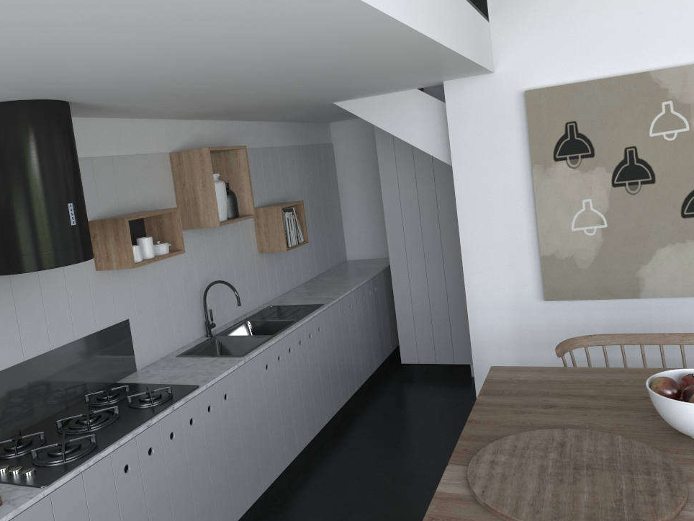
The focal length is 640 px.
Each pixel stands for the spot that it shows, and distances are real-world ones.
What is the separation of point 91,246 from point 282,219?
2104 mm

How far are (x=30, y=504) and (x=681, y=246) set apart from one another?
3.27 m

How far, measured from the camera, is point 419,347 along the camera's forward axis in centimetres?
548

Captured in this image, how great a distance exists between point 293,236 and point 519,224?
1792 mm

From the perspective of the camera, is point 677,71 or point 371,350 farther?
point 371,350

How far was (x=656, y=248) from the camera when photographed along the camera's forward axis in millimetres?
3522

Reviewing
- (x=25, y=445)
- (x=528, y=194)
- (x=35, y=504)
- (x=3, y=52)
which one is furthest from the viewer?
(x=528, y=194)

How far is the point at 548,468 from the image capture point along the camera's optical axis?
1969 millimetres

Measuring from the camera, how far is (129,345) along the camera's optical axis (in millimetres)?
3463

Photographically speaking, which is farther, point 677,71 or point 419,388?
point 419,388

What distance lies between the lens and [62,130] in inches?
100

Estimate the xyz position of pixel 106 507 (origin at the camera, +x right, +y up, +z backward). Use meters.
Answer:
(-0.93, -0.96, -2.50)

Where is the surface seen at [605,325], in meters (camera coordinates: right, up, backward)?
(1.48, -0.37, -3.75)

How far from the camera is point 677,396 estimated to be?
82.5 inches

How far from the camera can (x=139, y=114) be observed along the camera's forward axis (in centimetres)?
344

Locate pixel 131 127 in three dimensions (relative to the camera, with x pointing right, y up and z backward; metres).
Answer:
(-1.24, 0.76, -3.56)

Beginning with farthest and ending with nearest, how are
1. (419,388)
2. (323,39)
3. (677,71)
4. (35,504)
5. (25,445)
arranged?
(419,388) → (677,71) → (25,445) → (35,504) → (323,39)

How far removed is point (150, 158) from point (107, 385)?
51.9 inches

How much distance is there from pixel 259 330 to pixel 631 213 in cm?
242

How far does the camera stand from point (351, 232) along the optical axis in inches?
253

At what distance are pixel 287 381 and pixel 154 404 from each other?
1153 mm

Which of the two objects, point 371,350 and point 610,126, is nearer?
point 610,126

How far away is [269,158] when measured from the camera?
16.6 feet
